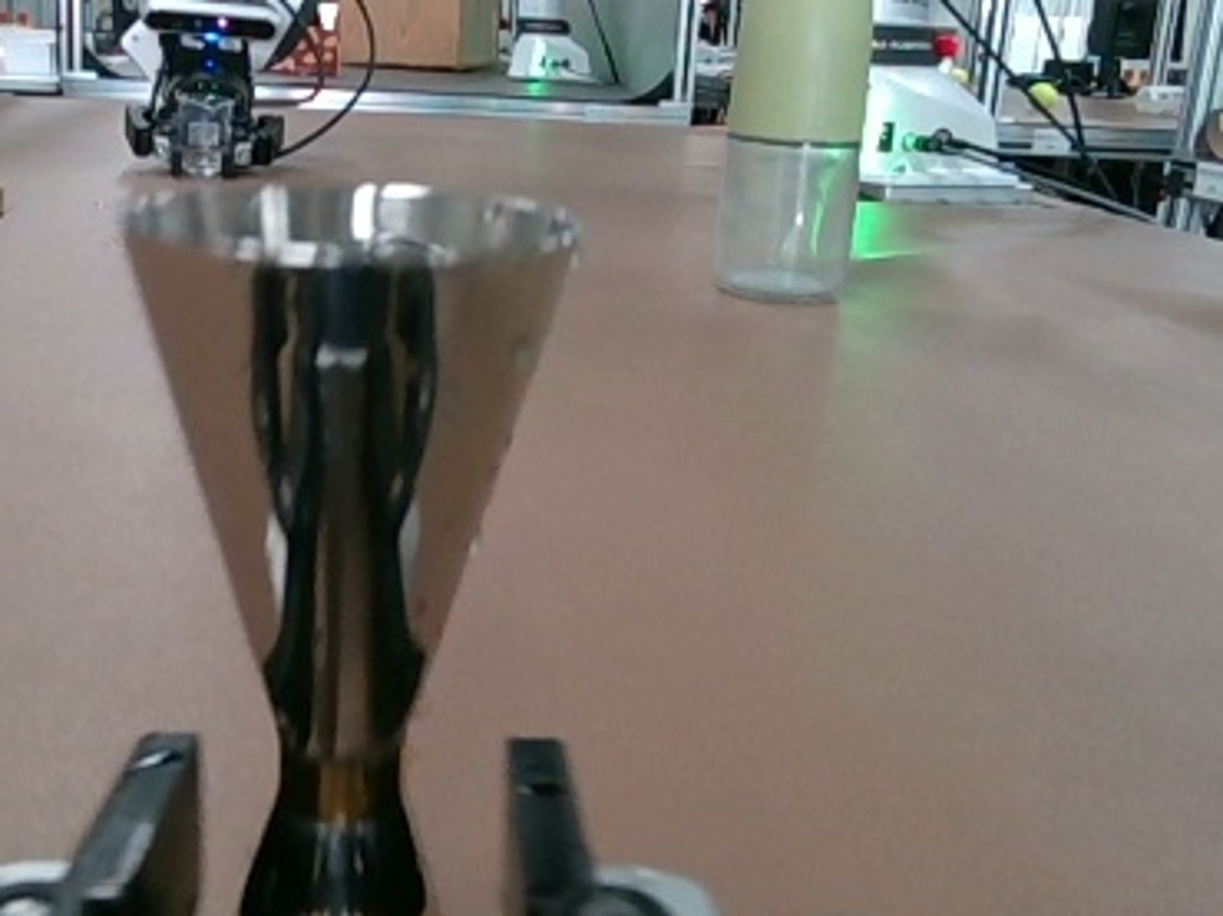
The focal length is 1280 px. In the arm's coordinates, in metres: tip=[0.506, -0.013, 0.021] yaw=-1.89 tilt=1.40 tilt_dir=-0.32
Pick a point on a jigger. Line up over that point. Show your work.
Jigger: pixel (348, 332)
Where the gripper would land: (351, 805)
Error right in the image ≈ 0.001 m
Error up in the image ≈ -0.036 m, ignoring height (the point only appears above the landing spot because of the viewpoint)
Image right, in the arm's axes = (cos(yaw), sin(yaw)) = (cos(-1.89), sin(-1.89)) = (-0.314, -0.949)
Image up, in the arm's axes = (-sin(yaw), cos(yaw)) = (0.949, -0.314)
Move = error right × image right + error up × image up = 0.001 × (-0.314, -0.949) + (-0.036) × (0.949, -0.314) = (-0.034, 0.010) m
Target = tip + move = (0.506, -0.013) + (-0.034, 0.010) = (0.472, -0.003) m
Length of the move = √((-0.034)² + 0.010²) = 0.035 m
Lined up before the move (within 0.02 m)? 0.035 ≥ 0.02, so no
